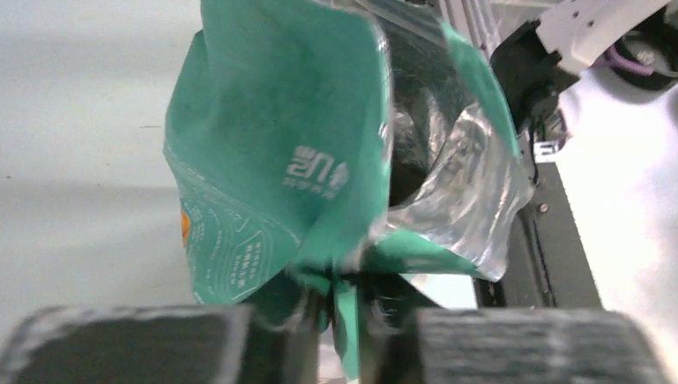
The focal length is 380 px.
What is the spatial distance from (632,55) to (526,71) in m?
0.338

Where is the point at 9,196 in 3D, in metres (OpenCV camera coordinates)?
(-0.376, 0.005, 0.435)

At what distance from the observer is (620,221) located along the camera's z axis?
0.491 m

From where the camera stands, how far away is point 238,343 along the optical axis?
0.038 m

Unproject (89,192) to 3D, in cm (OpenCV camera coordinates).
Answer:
(-29.2, 0.0, 44.5)

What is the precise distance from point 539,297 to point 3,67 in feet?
2.427

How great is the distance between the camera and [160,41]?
1.804 feet

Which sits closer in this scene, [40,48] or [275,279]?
[275,279]

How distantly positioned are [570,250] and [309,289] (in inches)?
18.78

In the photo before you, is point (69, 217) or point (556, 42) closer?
point (556, 42)

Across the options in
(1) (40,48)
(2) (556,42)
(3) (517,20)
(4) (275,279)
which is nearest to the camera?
(4) (275,279)

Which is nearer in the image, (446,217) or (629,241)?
(446,217)

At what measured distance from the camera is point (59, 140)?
470 millimetres

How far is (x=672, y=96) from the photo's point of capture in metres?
0.598

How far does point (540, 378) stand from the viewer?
3.0 centimetres

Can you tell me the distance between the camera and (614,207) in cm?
49.9

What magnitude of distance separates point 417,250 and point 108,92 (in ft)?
1.786

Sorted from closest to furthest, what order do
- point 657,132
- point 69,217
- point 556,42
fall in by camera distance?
1. point 556,42
2. point 69,217
3. point 657,132

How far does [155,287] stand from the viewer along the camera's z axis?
0.408 meters

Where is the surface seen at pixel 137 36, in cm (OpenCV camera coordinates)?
(-29.3, -22.5, 55.0)

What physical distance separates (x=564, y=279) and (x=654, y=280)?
0.123 metres

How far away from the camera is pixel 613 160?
20.98 inches
